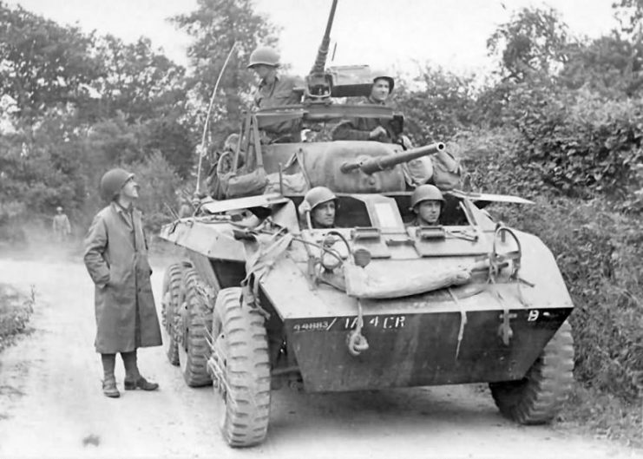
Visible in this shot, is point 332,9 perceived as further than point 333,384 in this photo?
Yes

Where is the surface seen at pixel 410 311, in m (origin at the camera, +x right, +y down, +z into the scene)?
(0.57, 0.53, 6.43)

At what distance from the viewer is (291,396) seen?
834 cm

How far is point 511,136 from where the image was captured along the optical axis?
11.7 metres

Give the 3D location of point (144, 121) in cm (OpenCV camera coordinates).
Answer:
(-606, -372, 3412)

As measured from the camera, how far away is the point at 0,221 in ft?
81.5

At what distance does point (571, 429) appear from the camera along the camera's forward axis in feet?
23.3

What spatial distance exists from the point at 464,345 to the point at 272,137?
3609 millimetres

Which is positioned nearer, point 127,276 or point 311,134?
point 127,276

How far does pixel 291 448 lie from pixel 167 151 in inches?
1032

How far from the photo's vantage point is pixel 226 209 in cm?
766

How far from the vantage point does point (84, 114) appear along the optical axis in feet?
113

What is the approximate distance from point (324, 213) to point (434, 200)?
34.2 inches

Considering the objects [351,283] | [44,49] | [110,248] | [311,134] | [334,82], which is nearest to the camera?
[351,283]

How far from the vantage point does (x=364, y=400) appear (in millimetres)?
8180

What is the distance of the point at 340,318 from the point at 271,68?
13.9ft

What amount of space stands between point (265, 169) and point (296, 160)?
50 cm

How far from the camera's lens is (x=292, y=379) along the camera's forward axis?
23.2 feet

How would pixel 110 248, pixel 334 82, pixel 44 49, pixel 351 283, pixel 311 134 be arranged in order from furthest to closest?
pixel 44 49 → pixel 311 134 → pixel 334 82 → pixel 110 248 → pixel 351 283

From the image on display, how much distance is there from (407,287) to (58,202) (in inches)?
898

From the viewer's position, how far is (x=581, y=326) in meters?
8.22

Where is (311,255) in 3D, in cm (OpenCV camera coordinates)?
(-6, 18, 672)

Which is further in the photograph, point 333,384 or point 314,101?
point 314,101
